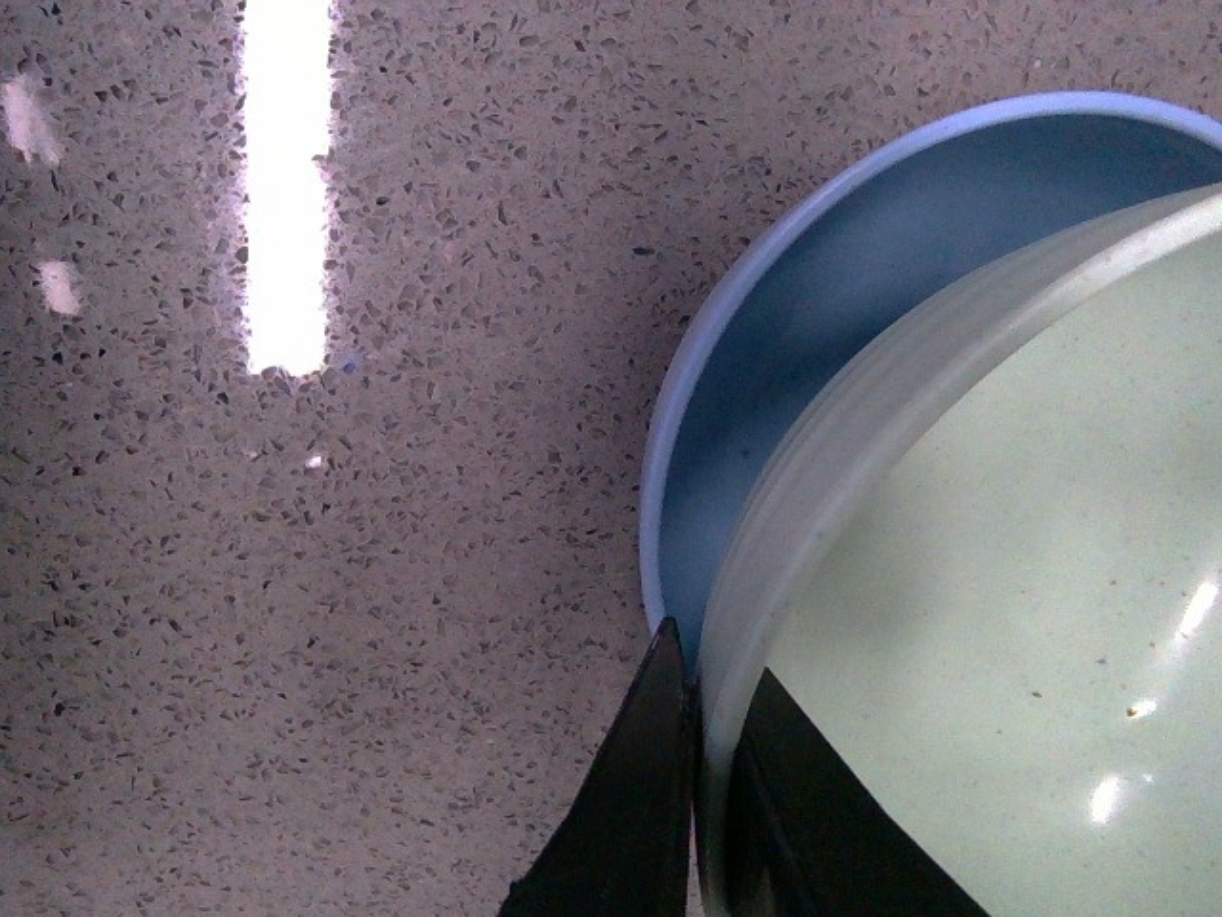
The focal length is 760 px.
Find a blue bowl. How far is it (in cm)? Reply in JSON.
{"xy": [1114, 161], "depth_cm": 12.4}
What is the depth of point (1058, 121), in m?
0.114
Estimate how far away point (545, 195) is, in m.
0.150
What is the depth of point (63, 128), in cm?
13.5
